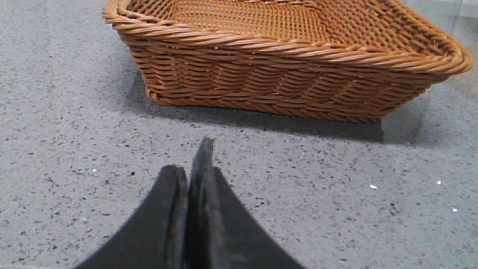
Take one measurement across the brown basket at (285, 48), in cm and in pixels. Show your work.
Physical size ≈ 23.0 cm
Edge pixels: (104, 18), (467, 50)
Size in pixels = sqrt((467 - 104)^2 + (50 - 18)^2) = 364 px
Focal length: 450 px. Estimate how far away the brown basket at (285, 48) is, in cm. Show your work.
Depth = focal length * physical size / size in pixels = 450 * 23.0 / 364 = 28.4 cm
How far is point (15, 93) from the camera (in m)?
0.313
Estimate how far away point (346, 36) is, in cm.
44.1
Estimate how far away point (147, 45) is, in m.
0.272
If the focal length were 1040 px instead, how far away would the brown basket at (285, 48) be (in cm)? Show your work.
Depth = focal length * physical size / size in pixels = 1040 * 23.0 / 364 = 65.7 cm
